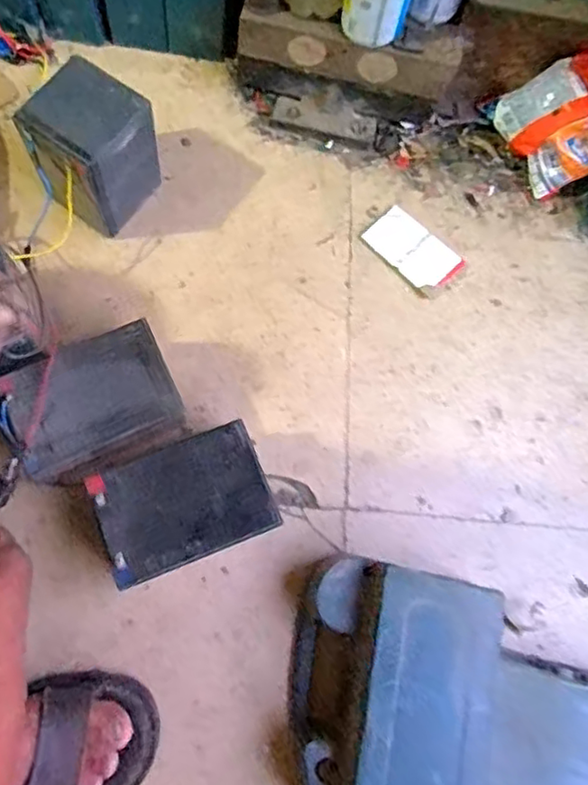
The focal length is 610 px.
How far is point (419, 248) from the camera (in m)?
0.72
